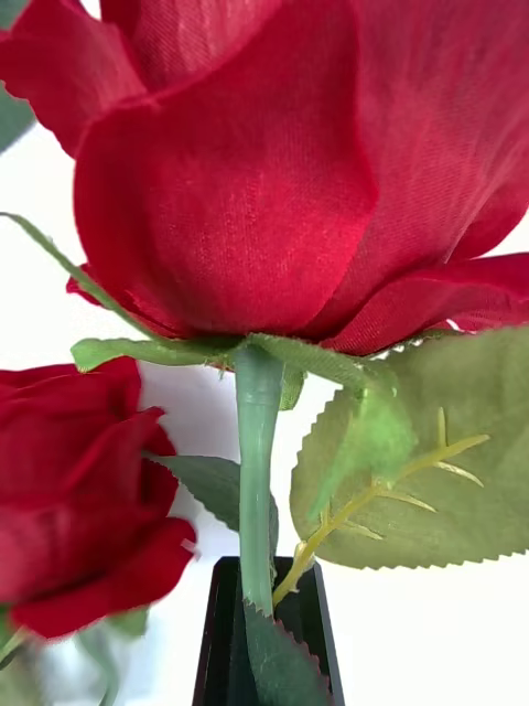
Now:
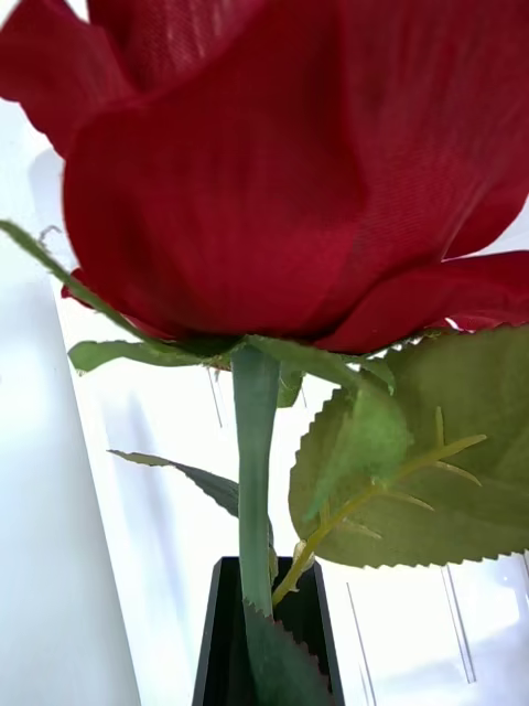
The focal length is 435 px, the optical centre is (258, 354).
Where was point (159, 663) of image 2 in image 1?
out of view
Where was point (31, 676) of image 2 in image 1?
out of view
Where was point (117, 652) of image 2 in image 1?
out of view
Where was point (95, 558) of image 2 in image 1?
out of view
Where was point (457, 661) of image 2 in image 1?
out of view
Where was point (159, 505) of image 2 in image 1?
out of view
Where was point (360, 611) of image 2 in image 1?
out of view
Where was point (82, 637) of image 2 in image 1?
out of view
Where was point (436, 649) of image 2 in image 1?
out of view
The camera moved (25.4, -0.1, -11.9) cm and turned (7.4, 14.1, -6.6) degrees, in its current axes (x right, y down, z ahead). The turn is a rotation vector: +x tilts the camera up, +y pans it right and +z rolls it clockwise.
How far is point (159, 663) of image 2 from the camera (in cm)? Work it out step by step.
Same point in image 1: out of view, so can't triangulate
Depth ≈ 21.7 cm
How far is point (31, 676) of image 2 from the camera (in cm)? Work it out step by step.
Same point in image 1: out of view, so can't triangulate
Depth ≈ 24.9 cm
